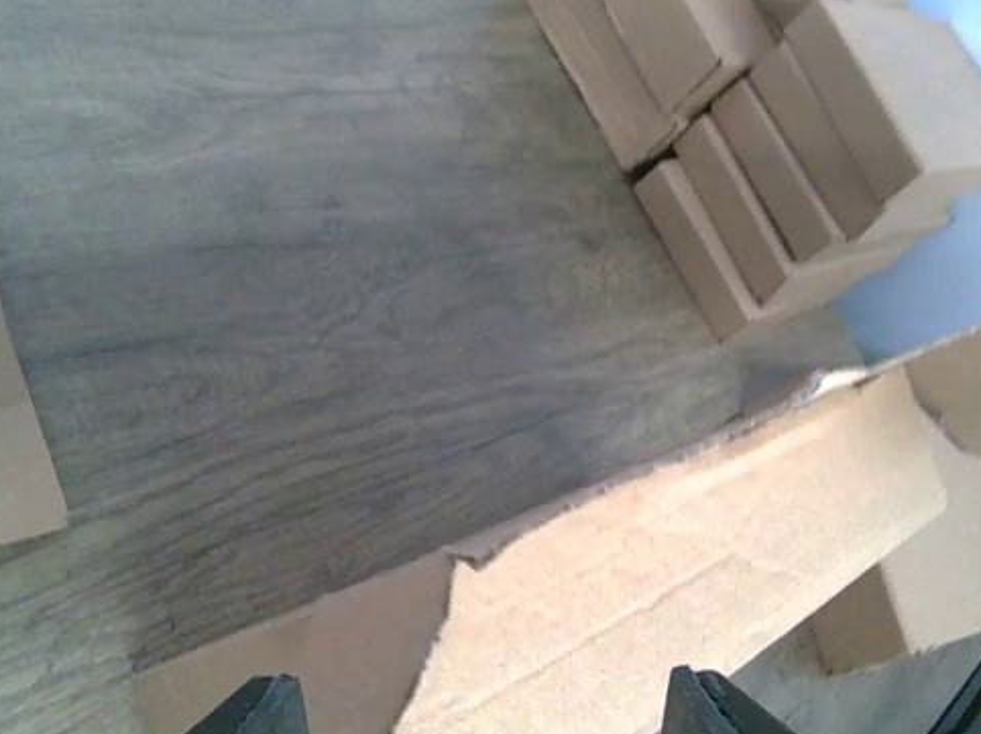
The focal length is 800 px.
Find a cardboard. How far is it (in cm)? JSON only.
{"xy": [925, 123], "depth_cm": 50.1}
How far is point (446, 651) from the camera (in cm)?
16.9
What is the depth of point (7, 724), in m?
0.276
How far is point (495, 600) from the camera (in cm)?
17.9
